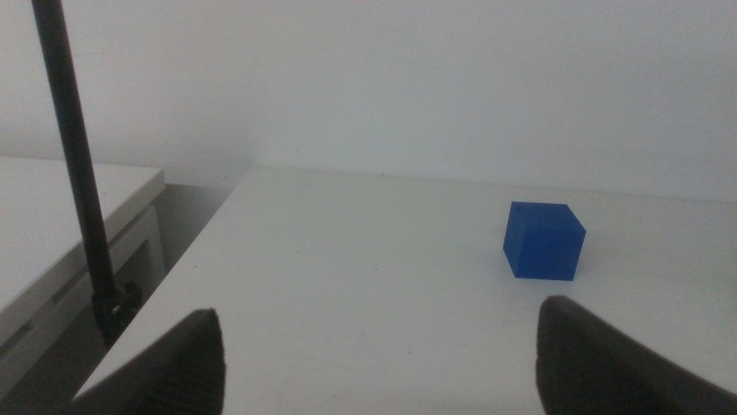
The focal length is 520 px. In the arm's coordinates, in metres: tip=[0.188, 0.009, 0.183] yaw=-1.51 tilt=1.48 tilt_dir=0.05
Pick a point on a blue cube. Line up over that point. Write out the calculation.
Blue cube: at (542, 240)
Going straight down, the gripper lands: below the picture
Gap right in the picture ~ 0.154 m
Gap up in the picture ~ 0.292 m
Picture right, in the arm's axes = (cos(yaw), sin(yaw)) = (cos(-1.51), sin(-1.51)) = (0.061, -0.998)
Picture up, in the arm's axes = (-sin(yaw), cos(yaw)) = (0.998, 0.061)
Move = gap right * picture right + gap up * picture up = 0.154 * (0.061, -0.998) + 0.292 * (0.998, 0.061) = (0.301, -0.136) m
Goal = tip + move = (0.188, 0.009) + (0.301, -0.136) = (0.489, -0.127) m
Length of the move = sqrt(0.301**2 + (-0.136)**2) = 0.330 m
Lined up already (within 0.02 m)? 0.330 >= 0.02, so no
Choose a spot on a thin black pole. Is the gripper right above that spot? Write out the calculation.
Thin black pole: at (78, 173)
Going straight down, the gripper lands: below the picture
Gap right in the picture ~ -0.239 m
Gap up in the picture ~ 0.315 m
Picture right, in the arm's axes = (cos(yaw), sin(yaw)) = (cos(-1.51), sin(-1.51)) = (0.061, -0.998)
Picture up, in the arm's axes = (-sin(yaw), cos(yaw)) = (0.998, 0.061)
Move = gap right * picture right + gap up * picture up = -0.239 * (0.061, -0.998) + 0.315 * (0.998, 0.061) = (0.300, 0.258) m
Goal = tip + move = (0.188, 0.009) + (0.300, 0.258) = (0.488, 0.267) m
Length of the move = sqrt(0.300**2 + 0.258**2) = 0.396 m
Lined up (within 0.02 m)? 0.396 >= 0.02, so no
